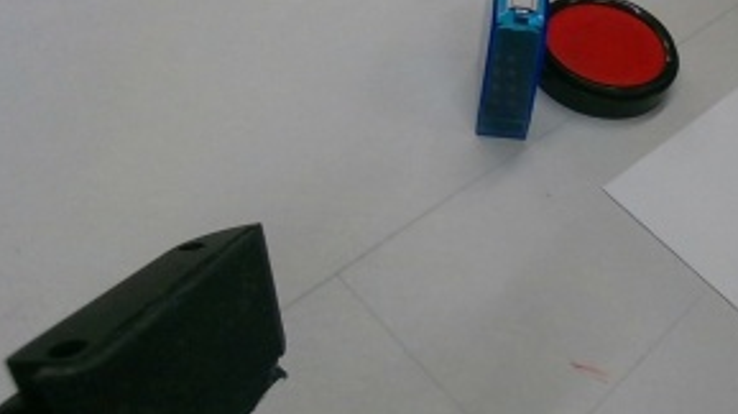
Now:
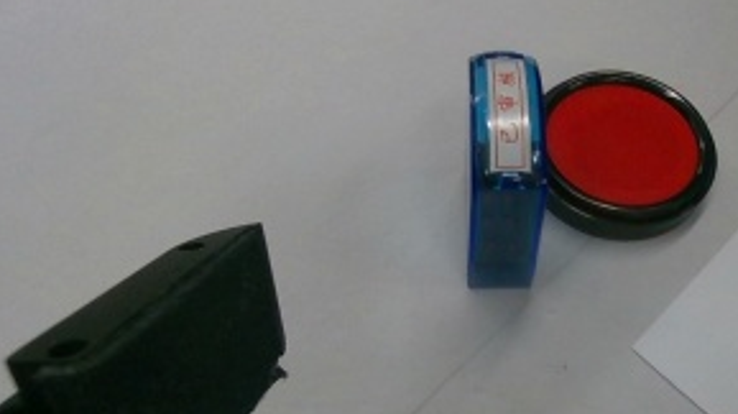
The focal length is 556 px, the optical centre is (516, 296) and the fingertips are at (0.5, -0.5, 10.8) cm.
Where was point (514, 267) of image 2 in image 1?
[513, 116]
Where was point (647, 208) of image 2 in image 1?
[623, 88]
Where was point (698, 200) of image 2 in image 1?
[662, 89]
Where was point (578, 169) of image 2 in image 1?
[569, 56]
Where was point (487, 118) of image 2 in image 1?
out of view
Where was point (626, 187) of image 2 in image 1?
[607, 72]
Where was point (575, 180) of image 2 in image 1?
[567, 63]
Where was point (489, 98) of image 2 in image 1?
out of view
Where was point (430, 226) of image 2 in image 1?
[447, 90]
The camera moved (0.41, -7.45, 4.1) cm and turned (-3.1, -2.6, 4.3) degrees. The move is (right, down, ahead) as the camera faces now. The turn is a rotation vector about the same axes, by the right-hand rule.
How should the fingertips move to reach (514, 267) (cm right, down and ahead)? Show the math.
Match in image 1: (513, 116)
Lens distortion: small
With the camera's turn undone = (513, 116) rotated by (3.1, 2.6, -4.3) degrees = (524, 82)
Disparity in y = 82 - 267 = -185 px
Pixels from centre = 82 - 296 = -214 px
Depth = (focal length * move down - pixels from centre * move ahead) / disparity = (556 * (-7.45) - (-214) * 4.1) / (-185) = (-4142.2 - (-877.4)) / (-185) = -3264.8 / (-185) = 17.6 cm
Right of the camera = (x - centre x) * depth / focal length = (514 - 516) * 17.6 / 556 = -0.1 cm
Down from the camera = (y - centre y) * depth / focal length = (267 - 296) * 17.6 / 556 = -0.9 cm
Offset = (right, down, depth) - fingertips = (-0.1, -0.9, 17.6) - (0.5, -0.5, 10.8) = (-0.6, -0.4, 6.8) cm
Would the fingertips close on that exact spot? no
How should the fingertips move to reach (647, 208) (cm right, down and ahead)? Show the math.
Match in image 1: (623, 88)
Lens distortion: small
With the camera's turn undone = (623, 88) rotated by (3.1, 2.6, -4.3) degrees = (635, 42)
Disparity in y = 42 - 208 = -166 px
Pixels from centre = 42 - 296 = -254 px
Depth = (focal length * move down - pixels from centre * move ahead) / disparity = (556 * (-7.45) - (-254) * 4.1) / (-166) = (-4142.2 - (-1041.4)) / (-166) = -3100.8 / (-166) = 18.7 cm
Right of the camera = (x - centre x) * depth / focal length = (647 - 516) * 18.7 / 556 = 4.4 cm
Down from the camera = (y - centre y) * depth / focal length = (208 - 296) * 18.7 / 556 = -3.0 cm
Offset = (right, down, depth) - fingertips = (4.4, -3.0, 18.7) - (0.5, -0.5, 10.8) = (3.9, -2.5, 7.9) cm
Would the fingertips close on that exact spot? no
